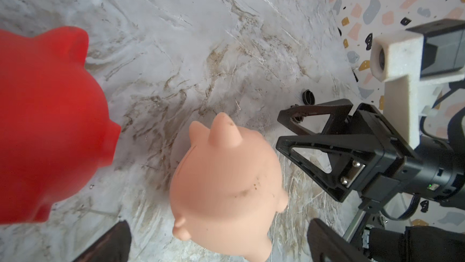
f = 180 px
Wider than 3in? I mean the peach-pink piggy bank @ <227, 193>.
yes
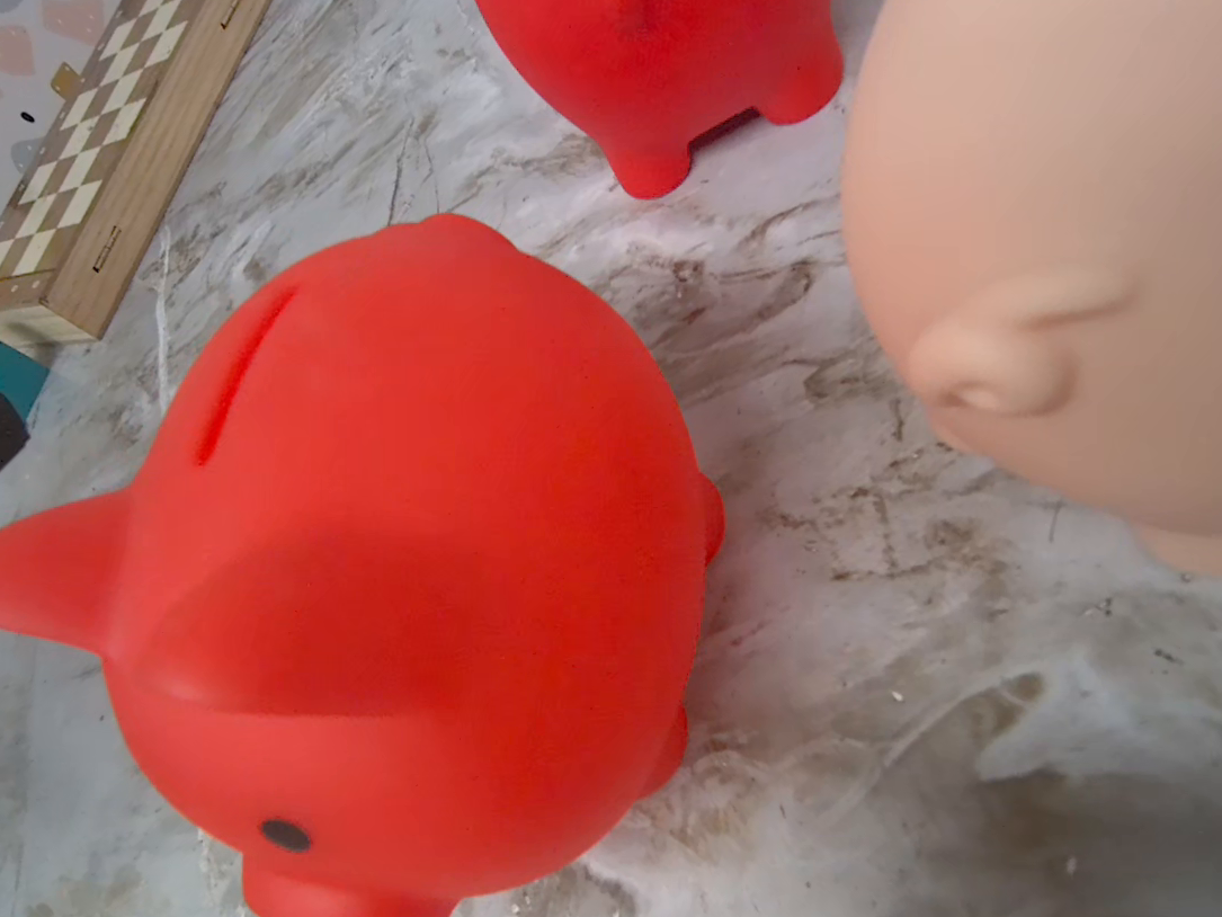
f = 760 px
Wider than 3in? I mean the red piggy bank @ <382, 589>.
yes
